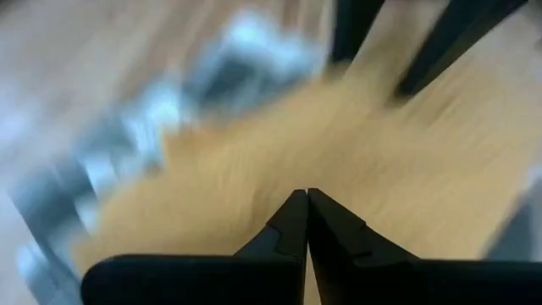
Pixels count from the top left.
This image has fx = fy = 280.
the point at (343, 33) range from camera (m)	0.137
the point at (301, 209) range from camera (m)	0.083
the point at (438, 50) range from camera (m)	0.114
the point at (186, 284) range from camera (m)	0.035
the point at (269, 241) range from camera (m)	0.064
the point at (442, 48) range from camera (m)	0.114
the point at (369, 265) depth (m)	0.050
